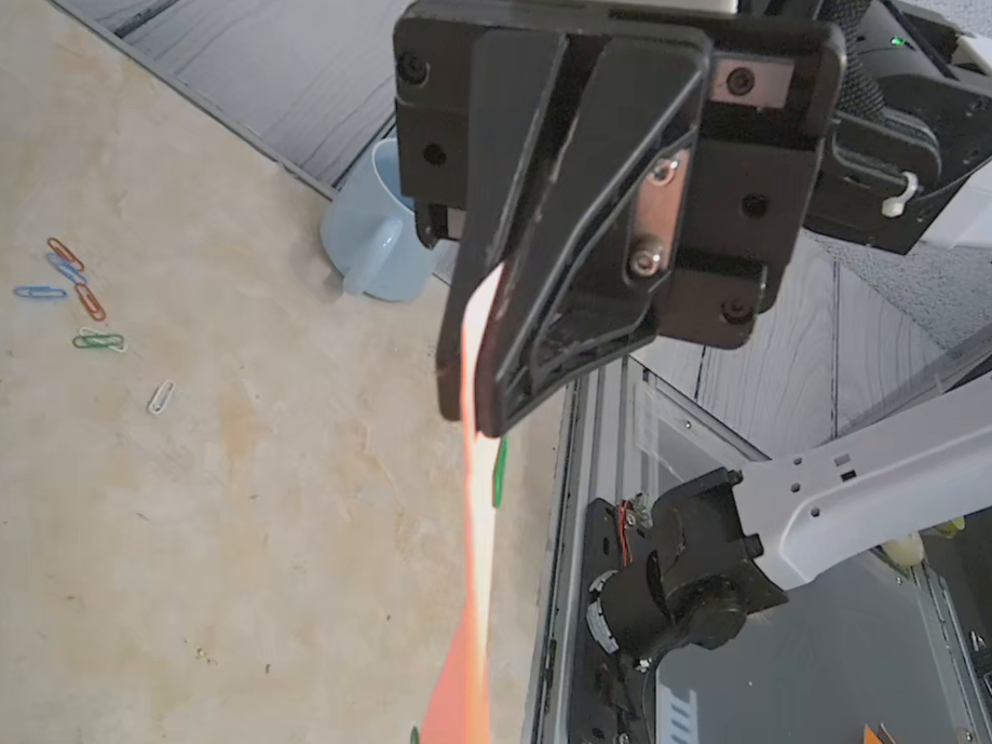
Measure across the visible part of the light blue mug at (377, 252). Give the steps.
Physical size ≈ 10.6 cm
Edges: (351, 168), (393, 301)
Apparent size = √((393 − 351)² + (301 − 168)²) = 139 px
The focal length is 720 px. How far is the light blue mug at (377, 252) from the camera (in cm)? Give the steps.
Distance = focal length × physical size ÷ apparent size = 720 × 10.6 ÷ 139 = 54.9 cm
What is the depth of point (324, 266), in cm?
59.4
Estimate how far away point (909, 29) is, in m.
0.251
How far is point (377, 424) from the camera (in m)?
0.533
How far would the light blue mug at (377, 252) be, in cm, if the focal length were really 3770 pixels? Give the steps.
Distance = focal length × physical size ÷ apparent size = 3770 × 10.6 ÷ 139 = 287.5 cm
